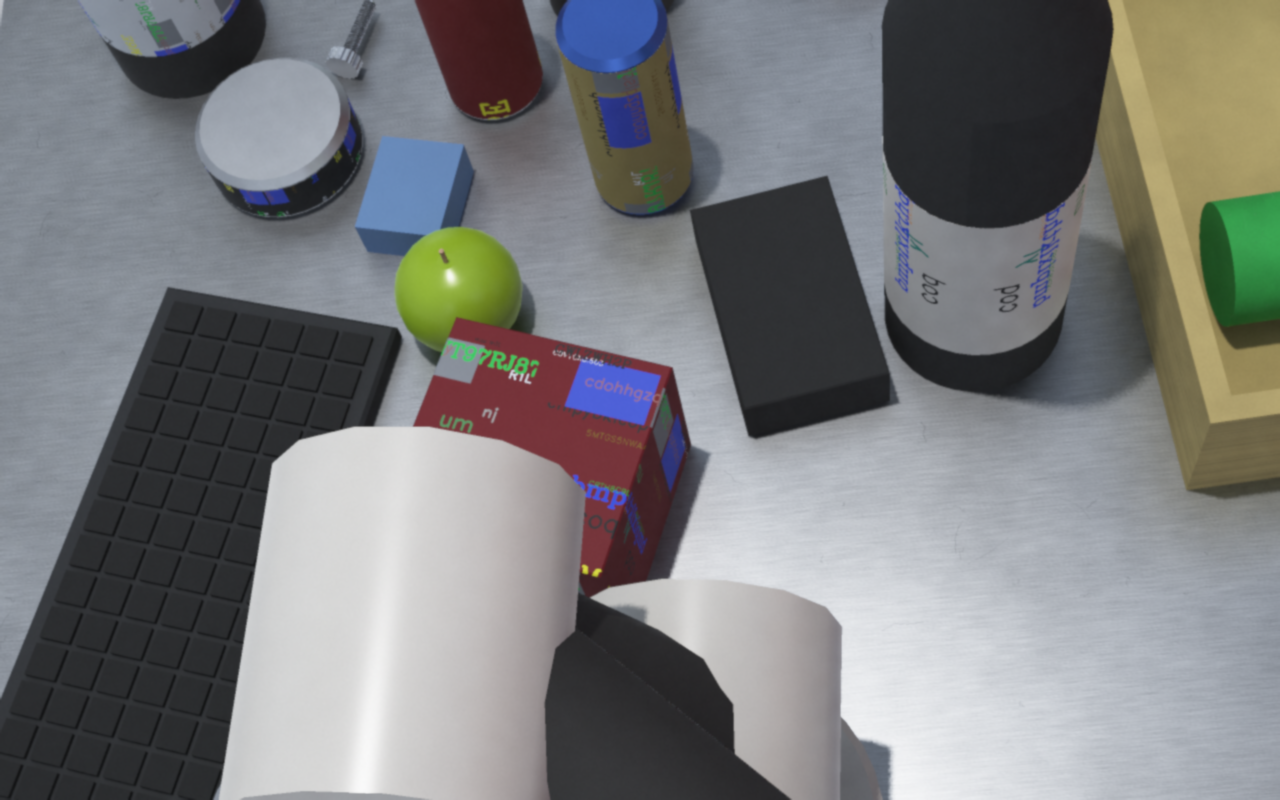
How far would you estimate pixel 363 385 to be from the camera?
36.39 inches

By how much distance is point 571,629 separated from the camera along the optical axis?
0.590 metres

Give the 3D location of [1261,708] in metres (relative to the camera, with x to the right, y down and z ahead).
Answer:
(0.275, 0.137, 0.813)

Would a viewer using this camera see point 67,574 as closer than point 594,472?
No

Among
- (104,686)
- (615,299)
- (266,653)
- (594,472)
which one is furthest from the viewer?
(615,299)

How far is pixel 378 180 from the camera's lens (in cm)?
96.3

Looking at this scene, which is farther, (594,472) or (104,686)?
(104,686)

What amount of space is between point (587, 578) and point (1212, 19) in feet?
1.517

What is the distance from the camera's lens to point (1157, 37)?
96.8cm

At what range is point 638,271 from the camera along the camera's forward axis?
94.9cm

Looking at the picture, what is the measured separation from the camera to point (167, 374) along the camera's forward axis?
93.8 centimetres

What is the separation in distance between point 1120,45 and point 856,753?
363 mm

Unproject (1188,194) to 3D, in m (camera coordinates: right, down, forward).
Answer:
(0.277, -0.104, 0.926)

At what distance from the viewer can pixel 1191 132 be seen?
94.1 centimetres

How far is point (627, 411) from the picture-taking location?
0.818 m

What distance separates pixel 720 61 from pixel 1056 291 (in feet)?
0.848

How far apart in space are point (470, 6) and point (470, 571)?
1.413ft
